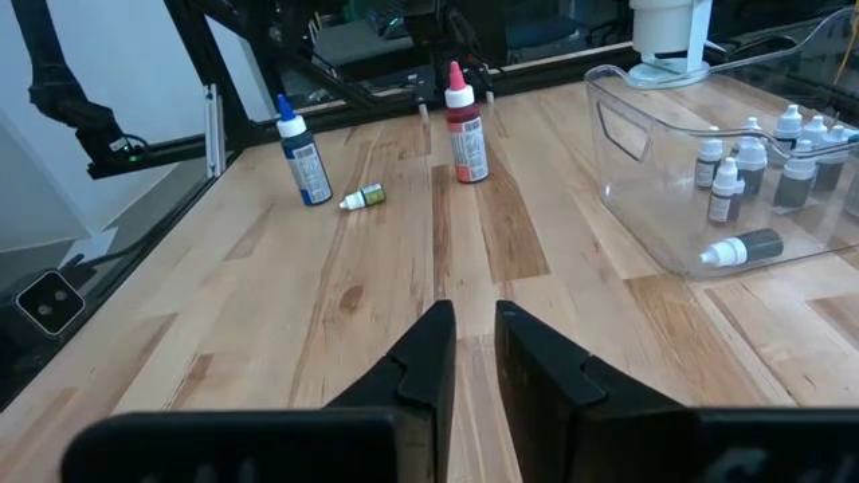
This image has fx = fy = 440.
the red bottle seen at (463, 109) end-to-end length: 12.1 centimetres
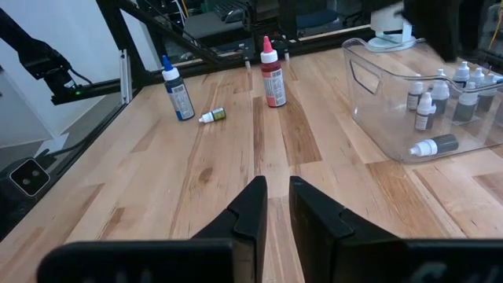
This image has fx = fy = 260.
the small bottle seen at (271, 65) end-to-end length: 12.1 centimetres
